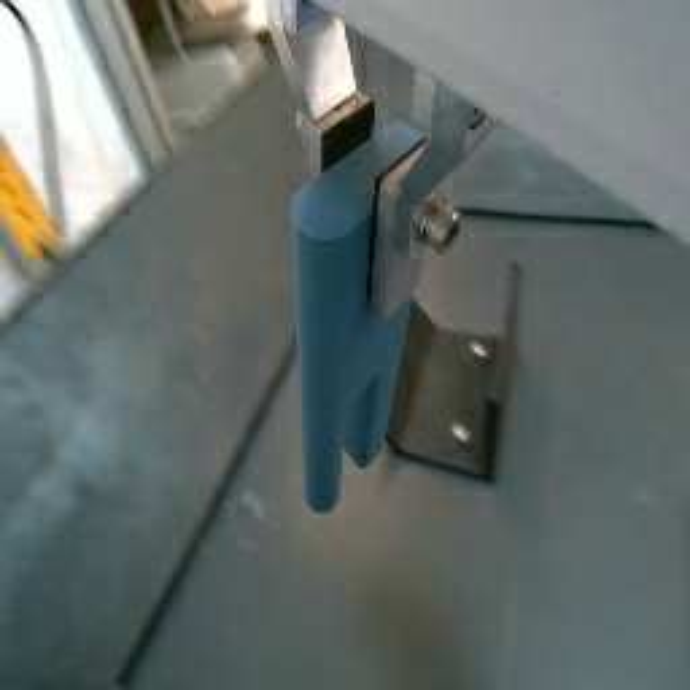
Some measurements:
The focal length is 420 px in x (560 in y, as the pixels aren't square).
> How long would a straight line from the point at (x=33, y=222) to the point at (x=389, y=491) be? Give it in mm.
387 millimetres.
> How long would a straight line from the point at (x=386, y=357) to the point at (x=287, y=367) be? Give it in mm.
290 millimetres.
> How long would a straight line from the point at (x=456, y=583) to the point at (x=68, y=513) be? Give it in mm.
294 millimetres.
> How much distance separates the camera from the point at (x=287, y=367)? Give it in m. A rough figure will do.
0.46 metres.
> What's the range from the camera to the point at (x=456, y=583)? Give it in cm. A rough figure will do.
30 centimetres.
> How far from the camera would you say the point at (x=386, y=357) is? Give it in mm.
182 millimetres.
